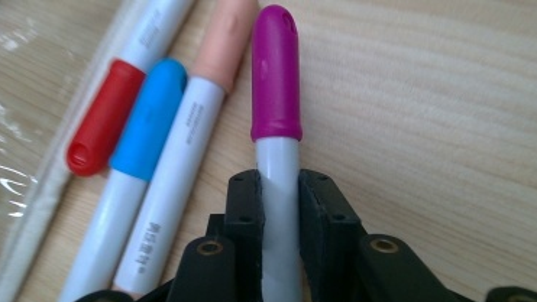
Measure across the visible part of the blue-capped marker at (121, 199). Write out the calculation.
True size: about 1.4 cm
Opposite edges: (102, 192), (138, 205)
Size in the image = sqrt((138 - 102)^2 + (205 - 192)^2) = 38 px
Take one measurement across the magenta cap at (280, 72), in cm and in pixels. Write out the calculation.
True size: about 1.3 cm
Opposite edges: (252, 74), (296, 72)
Size in the image = sqrt((296 - 252)^2 + (74 - 72)^2) = 44 px
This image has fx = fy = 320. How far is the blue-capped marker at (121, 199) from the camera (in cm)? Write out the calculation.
Distance from the camera = focal length * true size / size in the image = 320 * 1.4 / 38 = 11.8 cm
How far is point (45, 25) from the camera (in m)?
0.147
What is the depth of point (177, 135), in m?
0.114
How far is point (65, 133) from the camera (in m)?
0.128
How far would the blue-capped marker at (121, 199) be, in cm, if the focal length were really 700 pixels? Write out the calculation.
Distance from the camera = focal length * true size / size in the image = 700 * 1.4 / 38 = 25.8 cm
